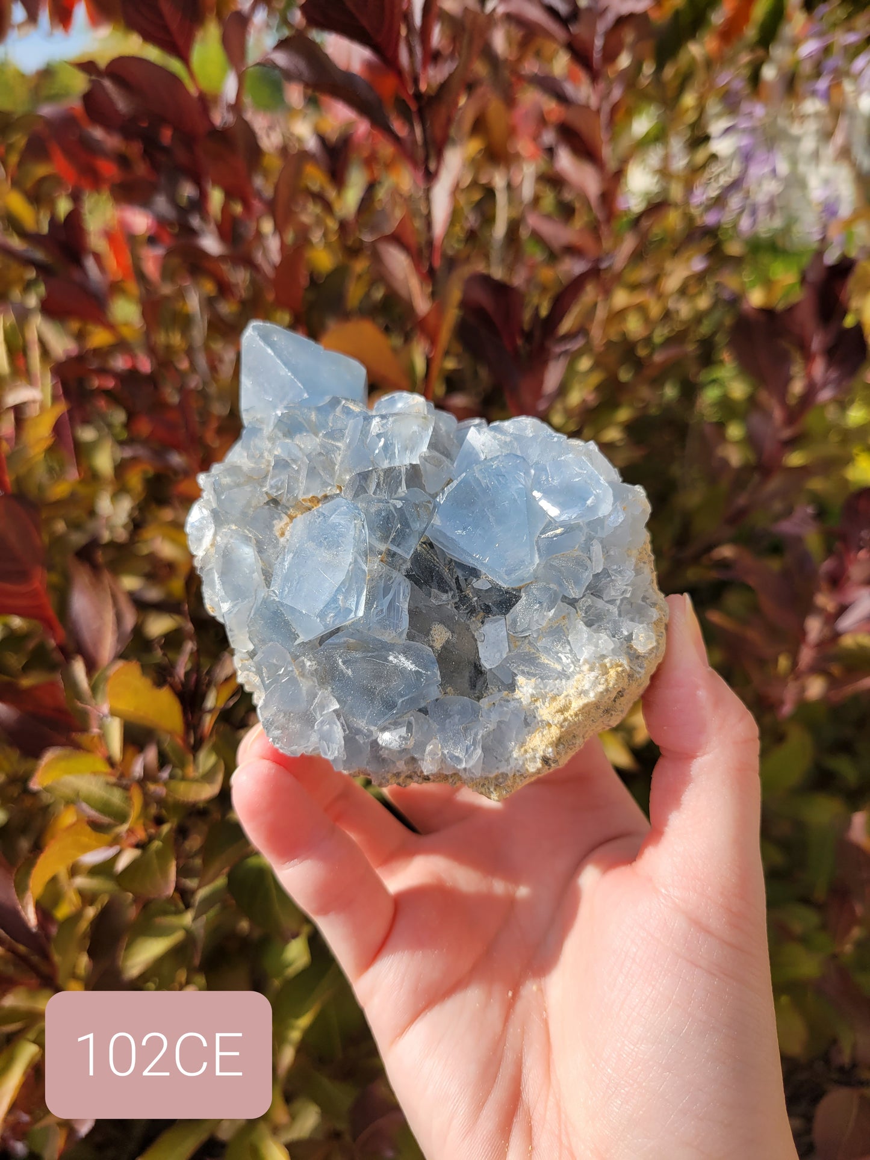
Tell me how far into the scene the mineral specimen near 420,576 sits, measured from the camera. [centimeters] 19.0 cm from the camera.
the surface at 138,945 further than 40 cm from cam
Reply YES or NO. NO
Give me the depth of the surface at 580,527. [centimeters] About 18.1 cm from the camera.
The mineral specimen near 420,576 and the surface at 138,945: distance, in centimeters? Close to 9.9 cm.
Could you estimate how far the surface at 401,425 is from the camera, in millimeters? Around 179 mm.
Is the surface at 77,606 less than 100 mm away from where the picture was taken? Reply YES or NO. NO
